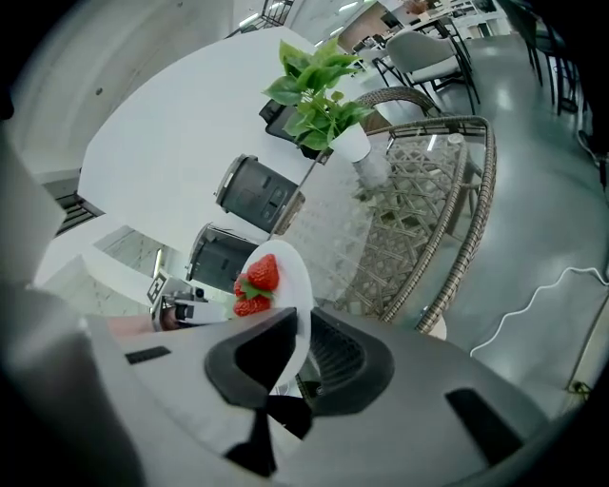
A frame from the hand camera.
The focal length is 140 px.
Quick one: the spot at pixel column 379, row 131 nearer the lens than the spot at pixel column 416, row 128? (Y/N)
N.
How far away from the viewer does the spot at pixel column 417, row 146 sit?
22.8 centimeters.
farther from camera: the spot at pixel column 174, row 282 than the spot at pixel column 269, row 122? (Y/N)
N.
